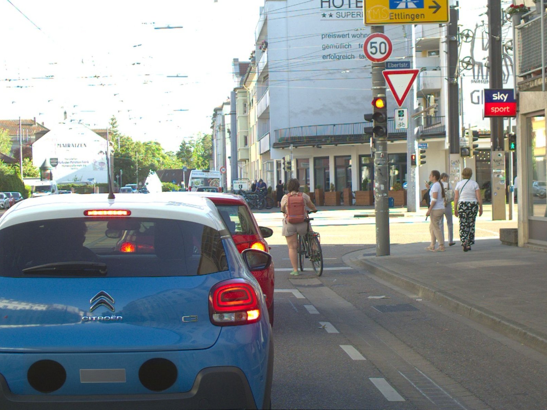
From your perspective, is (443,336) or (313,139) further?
(313,139)

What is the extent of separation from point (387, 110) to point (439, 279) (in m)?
57.9

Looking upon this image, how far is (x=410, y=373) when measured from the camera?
983 cm

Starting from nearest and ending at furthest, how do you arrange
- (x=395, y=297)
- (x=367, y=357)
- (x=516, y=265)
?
(x=367, y=357) → (x=395, y=297) → (x=516, y=265)

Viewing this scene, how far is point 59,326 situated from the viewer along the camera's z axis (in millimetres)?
5622

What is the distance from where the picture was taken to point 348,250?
26311mm

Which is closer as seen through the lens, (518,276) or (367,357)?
(367,357)

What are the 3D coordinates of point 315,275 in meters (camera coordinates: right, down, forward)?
(0.72, 1.22, 20.28)

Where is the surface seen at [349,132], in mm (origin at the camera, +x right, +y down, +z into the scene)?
(4798, -4566, 74144)

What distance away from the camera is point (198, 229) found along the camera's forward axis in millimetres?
6045

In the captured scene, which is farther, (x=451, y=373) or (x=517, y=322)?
(x=517, y=322)

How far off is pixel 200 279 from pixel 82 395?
2.57ft

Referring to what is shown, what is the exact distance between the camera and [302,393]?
29.1 feet

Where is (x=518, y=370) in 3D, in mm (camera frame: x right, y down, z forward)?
(1984, 1336, 9508)

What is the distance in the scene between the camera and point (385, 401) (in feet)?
27.7

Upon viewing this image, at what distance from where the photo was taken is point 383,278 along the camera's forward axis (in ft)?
62.9

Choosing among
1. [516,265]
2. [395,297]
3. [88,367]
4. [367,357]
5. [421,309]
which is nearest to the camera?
[88,367]

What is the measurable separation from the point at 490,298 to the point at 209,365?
887cm

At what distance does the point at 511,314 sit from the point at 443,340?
1.23m

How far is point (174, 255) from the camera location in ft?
18.8

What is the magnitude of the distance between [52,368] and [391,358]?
5.63 m

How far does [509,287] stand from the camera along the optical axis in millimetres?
15330

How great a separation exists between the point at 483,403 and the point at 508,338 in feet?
11.0
